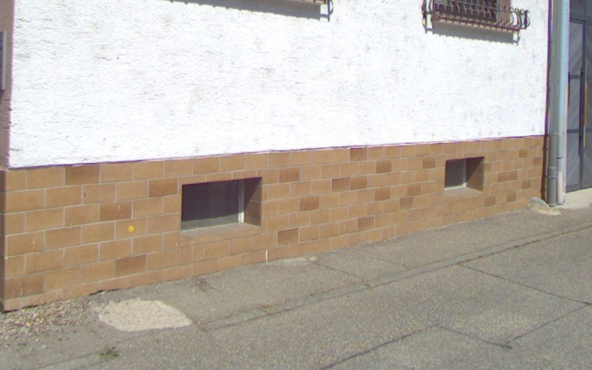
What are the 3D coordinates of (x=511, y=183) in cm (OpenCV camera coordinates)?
(246, -4, 818)

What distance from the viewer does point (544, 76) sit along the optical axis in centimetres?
856

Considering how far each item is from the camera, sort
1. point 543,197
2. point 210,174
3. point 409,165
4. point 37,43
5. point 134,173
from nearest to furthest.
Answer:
1. point 37,43
2. point 134,173
3. point 210,174
4. point 409,165
5. point 543,197

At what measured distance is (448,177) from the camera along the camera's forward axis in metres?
7.61

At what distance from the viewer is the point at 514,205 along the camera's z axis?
8286 millimetres

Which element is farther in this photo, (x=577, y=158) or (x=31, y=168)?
(x=577, y=158)

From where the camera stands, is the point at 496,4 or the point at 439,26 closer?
the point at 439,26

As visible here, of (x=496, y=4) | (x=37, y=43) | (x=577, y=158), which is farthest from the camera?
(x=577, y=158)

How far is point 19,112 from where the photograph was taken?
154 inches

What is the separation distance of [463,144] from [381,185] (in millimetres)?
1405

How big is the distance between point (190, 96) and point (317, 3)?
1.48 meters

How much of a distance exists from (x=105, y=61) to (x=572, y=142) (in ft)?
25.4

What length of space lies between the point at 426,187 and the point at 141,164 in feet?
11.0

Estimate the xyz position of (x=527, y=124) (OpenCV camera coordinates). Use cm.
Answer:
(273, -70, 836)

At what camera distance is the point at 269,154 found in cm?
536

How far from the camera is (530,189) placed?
855 cm

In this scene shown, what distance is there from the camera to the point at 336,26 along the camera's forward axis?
580cm

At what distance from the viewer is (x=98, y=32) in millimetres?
4229

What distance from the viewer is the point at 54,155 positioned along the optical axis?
4.13m

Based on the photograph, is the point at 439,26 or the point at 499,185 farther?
the point at 499,185

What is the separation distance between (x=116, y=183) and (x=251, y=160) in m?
1.18

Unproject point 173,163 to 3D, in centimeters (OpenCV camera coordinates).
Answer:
(-86, -14, 475)

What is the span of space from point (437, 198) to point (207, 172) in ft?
9.69
